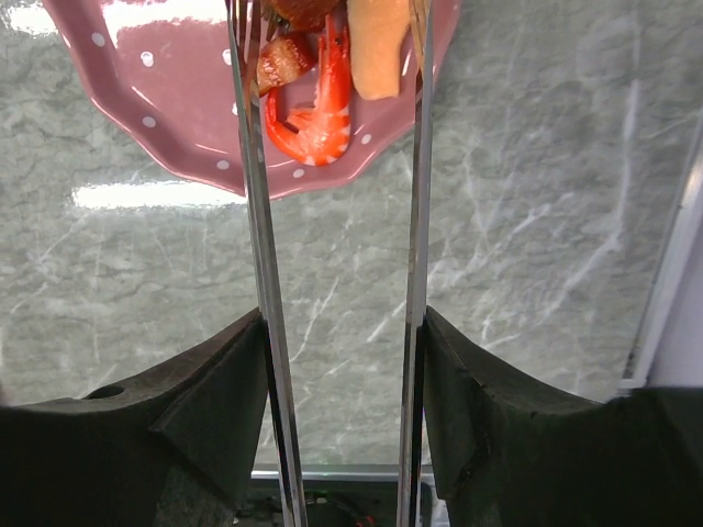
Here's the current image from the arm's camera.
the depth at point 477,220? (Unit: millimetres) About 271 millimetres.
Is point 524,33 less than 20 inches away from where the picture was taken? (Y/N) Y
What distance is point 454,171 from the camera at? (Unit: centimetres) Looks like 26 centimetres.
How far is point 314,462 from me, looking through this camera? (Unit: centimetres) The depth is 39 centimetres.
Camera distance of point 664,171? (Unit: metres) Maybe 0.25 metres.
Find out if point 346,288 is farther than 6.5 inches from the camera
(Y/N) Y
